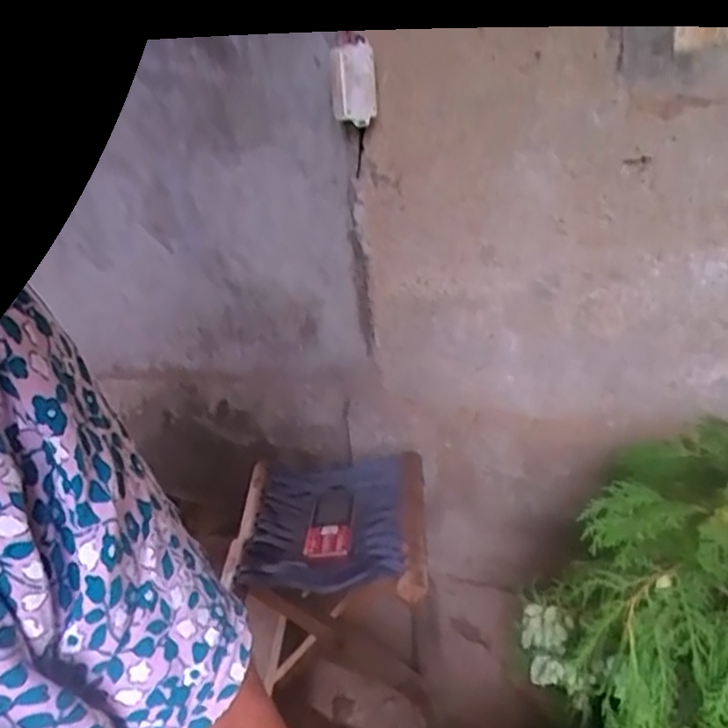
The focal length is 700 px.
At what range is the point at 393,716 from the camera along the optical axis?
0.883m

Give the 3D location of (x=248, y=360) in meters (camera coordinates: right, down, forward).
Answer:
(-0.199, -0.005, 1.213)

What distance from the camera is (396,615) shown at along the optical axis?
100.5cm

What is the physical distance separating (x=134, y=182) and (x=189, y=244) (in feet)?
0.448

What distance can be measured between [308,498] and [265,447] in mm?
347

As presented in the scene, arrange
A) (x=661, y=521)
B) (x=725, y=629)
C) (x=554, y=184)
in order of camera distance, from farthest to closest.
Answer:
(x=554, y=184) → (x=661, y=521) → (x=725, y=629)

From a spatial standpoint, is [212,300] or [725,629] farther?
[212,300]

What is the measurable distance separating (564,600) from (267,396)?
2.233 feet

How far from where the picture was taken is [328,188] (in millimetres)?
1025

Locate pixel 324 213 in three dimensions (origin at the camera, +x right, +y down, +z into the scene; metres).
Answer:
(-0.058, -0.223, 1.042)

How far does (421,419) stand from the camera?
106.5 centimetres

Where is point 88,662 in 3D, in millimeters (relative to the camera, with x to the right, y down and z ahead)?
(-90, 98, 230)

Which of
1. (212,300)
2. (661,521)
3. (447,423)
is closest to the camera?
(661,521)

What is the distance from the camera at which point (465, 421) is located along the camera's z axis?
1.051 m

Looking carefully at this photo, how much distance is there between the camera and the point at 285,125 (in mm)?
1017

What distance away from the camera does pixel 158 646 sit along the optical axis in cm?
24.7

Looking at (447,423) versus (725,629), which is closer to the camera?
(725,629)

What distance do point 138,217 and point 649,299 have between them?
81.6 cm

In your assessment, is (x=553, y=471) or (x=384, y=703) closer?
(x=384, y=703)

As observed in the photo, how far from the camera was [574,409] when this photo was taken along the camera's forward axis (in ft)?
3.296

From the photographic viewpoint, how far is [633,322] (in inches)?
37.44

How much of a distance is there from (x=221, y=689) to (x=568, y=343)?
0.836 m

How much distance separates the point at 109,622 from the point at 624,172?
83.3cm
